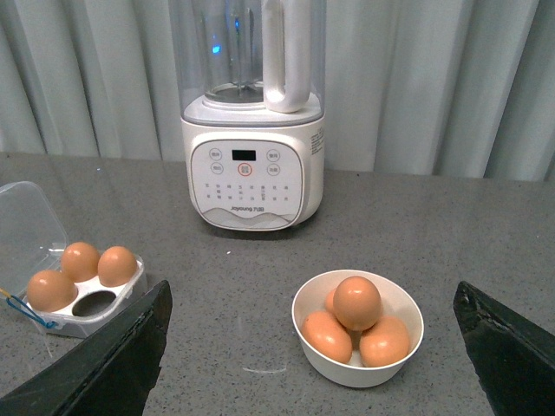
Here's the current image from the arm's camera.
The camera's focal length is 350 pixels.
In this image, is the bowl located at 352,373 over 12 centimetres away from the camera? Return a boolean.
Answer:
true
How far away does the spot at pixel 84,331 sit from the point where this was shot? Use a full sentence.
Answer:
The spot at pixel 84,331 appears at a camera distance of 35.0 centimetres.
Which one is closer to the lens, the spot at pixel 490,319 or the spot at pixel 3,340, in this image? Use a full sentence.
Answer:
Checking the spot at pixel 490,319 against the spot at pixel 3,340, the one with less depth is the spot at pixel 490,319.
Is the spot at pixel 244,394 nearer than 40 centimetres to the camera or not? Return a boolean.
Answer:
true
